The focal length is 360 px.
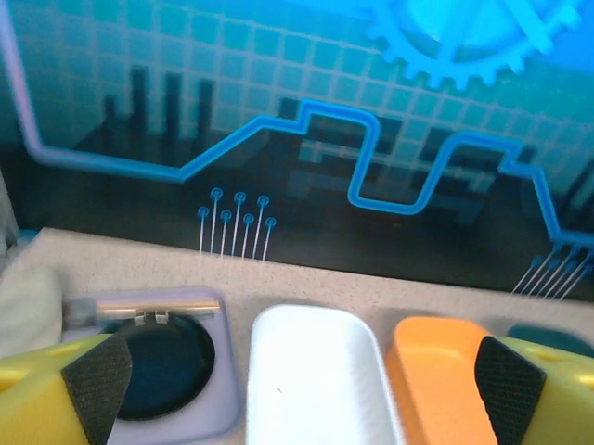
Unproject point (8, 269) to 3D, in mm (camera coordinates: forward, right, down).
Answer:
(529, -426, 70)

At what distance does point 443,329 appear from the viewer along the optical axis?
1.749 ft

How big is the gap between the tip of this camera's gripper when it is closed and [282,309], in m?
0.401

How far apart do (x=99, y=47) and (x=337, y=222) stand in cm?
41.3

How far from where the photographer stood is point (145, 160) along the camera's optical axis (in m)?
0.532

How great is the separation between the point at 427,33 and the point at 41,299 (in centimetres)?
58.4

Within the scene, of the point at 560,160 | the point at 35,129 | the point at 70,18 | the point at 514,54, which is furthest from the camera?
the point at 560,160

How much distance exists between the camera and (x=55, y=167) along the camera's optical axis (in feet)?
1.755

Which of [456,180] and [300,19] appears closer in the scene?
[300,19]

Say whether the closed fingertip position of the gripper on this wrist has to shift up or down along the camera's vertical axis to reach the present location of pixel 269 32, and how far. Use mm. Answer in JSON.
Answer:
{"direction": "up", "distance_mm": 265}

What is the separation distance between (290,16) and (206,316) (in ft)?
1.352

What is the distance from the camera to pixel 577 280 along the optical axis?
2.302 ft

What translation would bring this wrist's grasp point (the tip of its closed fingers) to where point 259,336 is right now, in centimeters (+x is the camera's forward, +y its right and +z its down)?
(36.9, -4.9, 11.2)

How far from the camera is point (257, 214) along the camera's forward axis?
0.592 metres

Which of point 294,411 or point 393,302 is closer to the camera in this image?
point 294,411

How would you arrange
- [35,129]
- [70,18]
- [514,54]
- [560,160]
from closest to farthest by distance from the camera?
[70,18], [514,54], [35,129], [560,160]

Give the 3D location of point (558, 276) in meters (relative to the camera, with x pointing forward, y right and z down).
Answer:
(0.693, 0.507, 0.106)

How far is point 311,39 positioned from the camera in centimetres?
44.4

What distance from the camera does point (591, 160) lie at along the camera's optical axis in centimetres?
55.0

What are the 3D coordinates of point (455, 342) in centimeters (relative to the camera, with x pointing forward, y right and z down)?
(53.7, 23.7, 18.1)

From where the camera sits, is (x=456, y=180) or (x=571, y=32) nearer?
(x=571, y=32)

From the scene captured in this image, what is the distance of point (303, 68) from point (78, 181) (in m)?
0.379

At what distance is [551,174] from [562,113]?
10.1 cm

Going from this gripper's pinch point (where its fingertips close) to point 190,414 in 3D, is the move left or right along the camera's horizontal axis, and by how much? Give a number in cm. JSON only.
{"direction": "left", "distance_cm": 12.3}

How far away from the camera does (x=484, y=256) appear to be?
65.8cm

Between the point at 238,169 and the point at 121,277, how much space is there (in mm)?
244

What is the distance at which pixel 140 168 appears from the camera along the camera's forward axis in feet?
1.769
